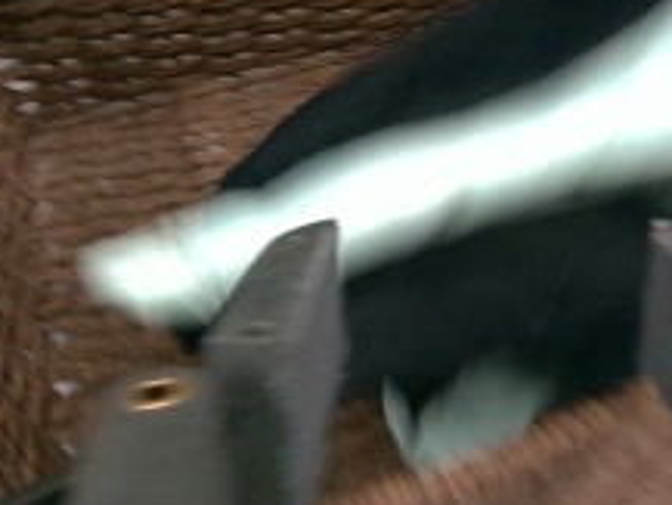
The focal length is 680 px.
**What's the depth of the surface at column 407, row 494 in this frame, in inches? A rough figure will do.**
4 in.

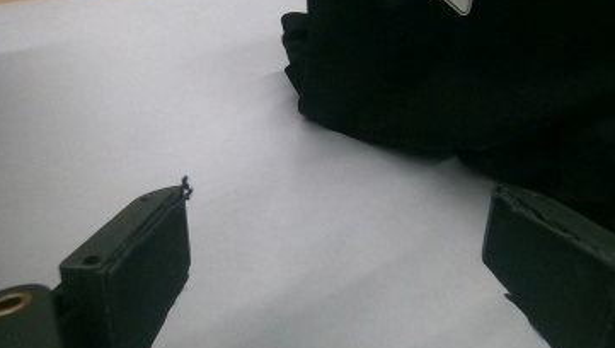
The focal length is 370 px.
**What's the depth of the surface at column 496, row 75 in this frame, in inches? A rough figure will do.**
6 in.

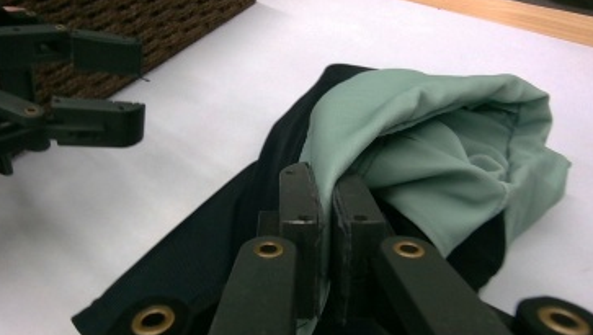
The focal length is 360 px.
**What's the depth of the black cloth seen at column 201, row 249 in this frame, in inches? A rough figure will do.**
8 in.

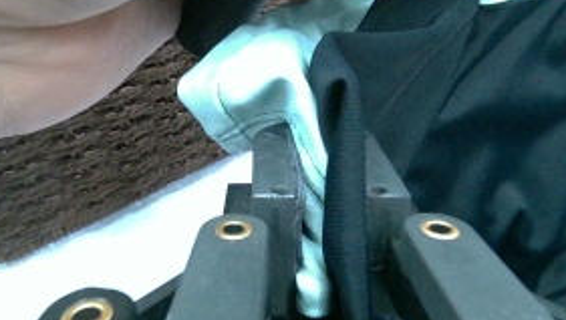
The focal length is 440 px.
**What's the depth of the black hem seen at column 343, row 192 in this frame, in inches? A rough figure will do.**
3 in.

